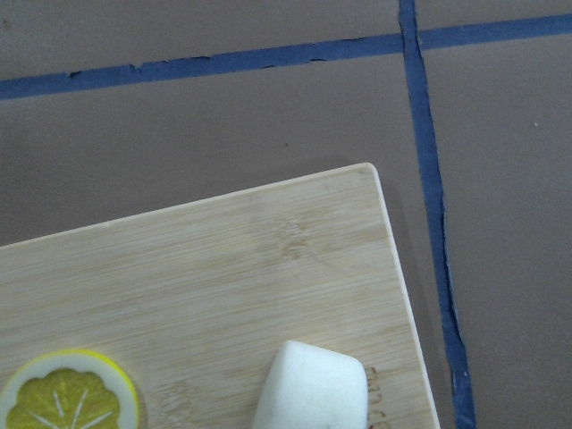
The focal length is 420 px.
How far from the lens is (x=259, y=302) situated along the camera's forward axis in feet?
0.57

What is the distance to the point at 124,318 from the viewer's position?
0.17 meters

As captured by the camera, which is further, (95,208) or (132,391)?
(95,208)

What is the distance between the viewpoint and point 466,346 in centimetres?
18.8

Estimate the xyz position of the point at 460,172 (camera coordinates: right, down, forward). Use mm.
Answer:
(81, -21, 194)

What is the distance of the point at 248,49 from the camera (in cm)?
19.7

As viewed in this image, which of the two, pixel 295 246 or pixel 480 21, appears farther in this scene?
pixel 480 21

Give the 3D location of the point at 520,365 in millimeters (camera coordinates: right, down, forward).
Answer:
(106, 68, 188)

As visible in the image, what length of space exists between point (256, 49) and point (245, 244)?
0.09m

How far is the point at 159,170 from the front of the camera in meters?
0.19

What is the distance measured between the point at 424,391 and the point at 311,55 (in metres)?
0.16

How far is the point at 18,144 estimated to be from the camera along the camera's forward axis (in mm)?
193

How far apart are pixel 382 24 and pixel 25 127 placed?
0.574 ft

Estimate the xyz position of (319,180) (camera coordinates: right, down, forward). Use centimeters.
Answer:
(1.4, -1.5, 17.7)

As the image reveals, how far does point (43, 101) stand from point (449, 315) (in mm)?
212

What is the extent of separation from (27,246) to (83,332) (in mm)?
44

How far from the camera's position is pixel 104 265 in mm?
175

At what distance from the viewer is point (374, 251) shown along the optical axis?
17.5 centimetres

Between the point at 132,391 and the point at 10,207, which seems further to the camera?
the point at 10,207

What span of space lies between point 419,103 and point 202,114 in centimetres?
10.2

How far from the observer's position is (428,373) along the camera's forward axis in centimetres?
18.6
